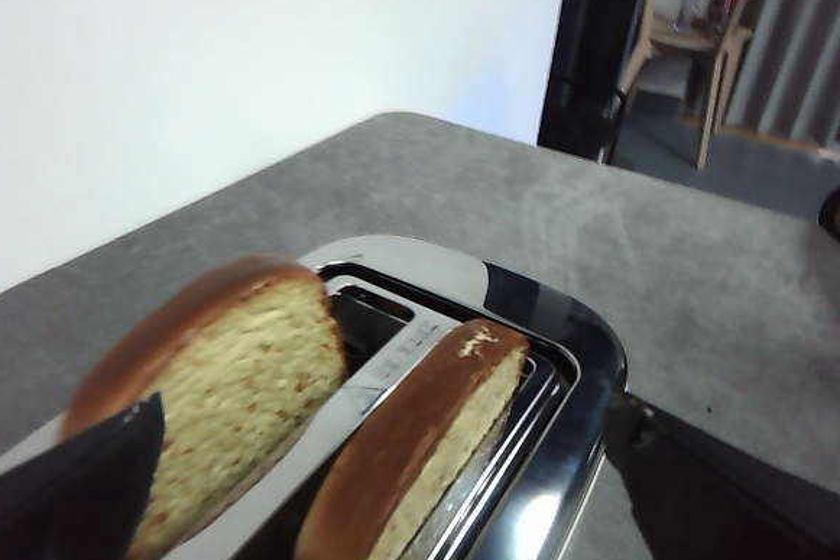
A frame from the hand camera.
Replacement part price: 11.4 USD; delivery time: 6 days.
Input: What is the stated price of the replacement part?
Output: The stated price of the replacement part is 11.4 USD.
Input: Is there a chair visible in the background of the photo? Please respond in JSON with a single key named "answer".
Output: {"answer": "yes"}
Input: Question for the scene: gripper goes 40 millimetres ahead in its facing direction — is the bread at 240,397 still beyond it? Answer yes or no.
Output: yes
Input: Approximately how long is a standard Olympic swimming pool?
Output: 50 metres
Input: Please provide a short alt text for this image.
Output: Two slices of bread sit in a toaster on a grey tabletop, with dark gripper fingers at the edges of the view.
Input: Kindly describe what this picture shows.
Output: The picture shows a close view of a silver and black toaster holding two pieces of bread on a grey surface, with a white wall on the left and a wooden chair in the background.
